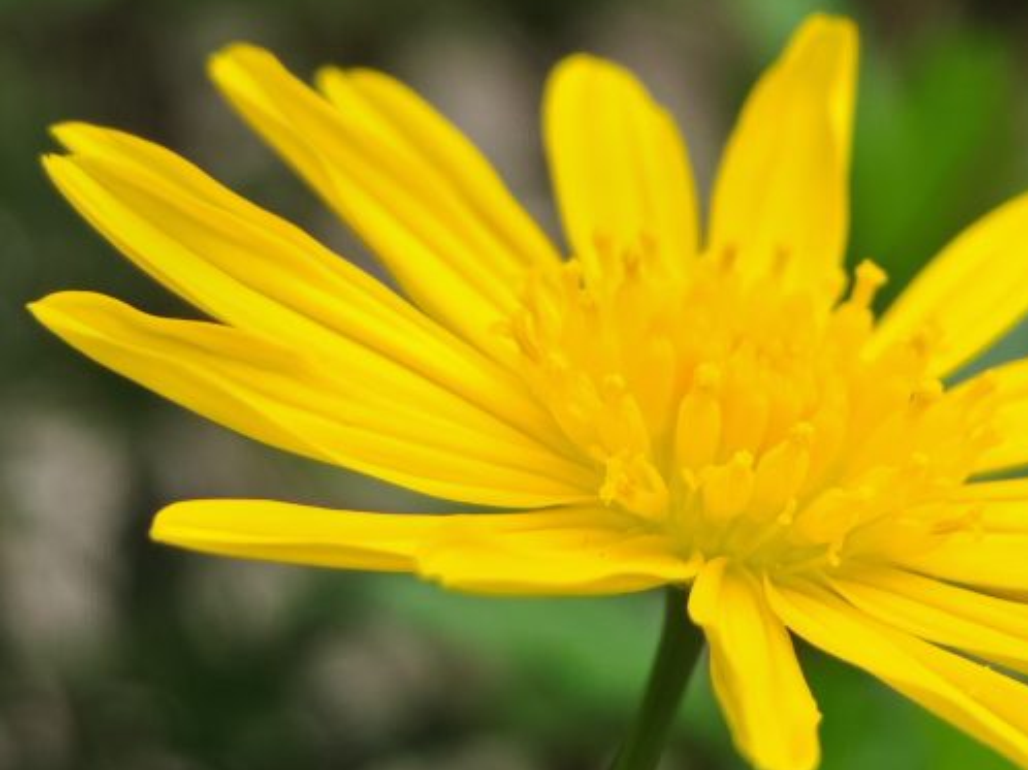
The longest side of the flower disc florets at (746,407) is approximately 0.017 meters.
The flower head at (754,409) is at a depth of 0.133 meters.
